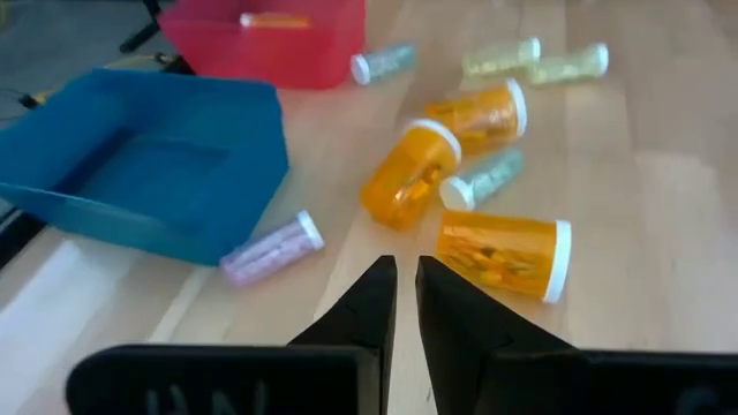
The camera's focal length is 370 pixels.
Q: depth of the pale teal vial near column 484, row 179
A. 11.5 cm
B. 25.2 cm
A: B.
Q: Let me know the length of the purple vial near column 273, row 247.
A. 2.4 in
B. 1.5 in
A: A.
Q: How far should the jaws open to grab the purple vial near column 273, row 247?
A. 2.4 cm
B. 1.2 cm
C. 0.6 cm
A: A.
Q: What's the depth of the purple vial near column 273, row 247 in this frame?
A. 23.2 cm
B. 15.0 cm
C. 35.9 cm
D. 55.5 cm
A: A.
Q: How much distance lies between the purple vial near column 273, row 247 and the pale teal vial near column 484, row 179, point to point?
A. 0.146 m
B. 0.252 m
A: A.
